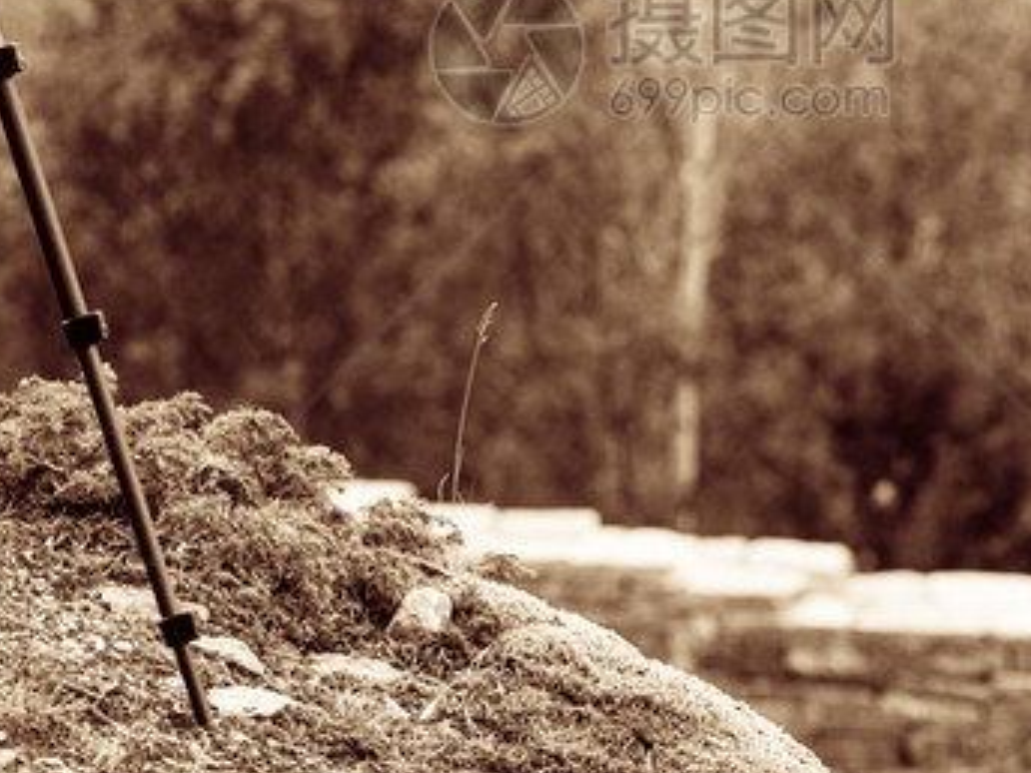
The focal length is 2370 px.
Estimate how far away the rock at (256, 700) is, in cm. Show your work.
Opposite edges: (208, 699), (292, 705)
True size ≈ 16.3 cm
Size in pixels = √((292 − 208)² + (705 − 699)²) = 84 px
Distance from the camera = focal length × true size ÷ size in pixels = 2370 × 16.3 ÷ 84 = 459.9 cm
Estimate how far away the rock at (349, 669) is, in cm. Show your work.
Opposite edges: (307, 662), (404, 679)
True size ≈ 20.2 cm
Size in pixels = √((404 − 307)² + (679 − 662)²) = 98 px
Distance from the camera = focal length × true size ÷ size in pixels = 2370 × 20.2 ÷ 98 = 488.5 cm
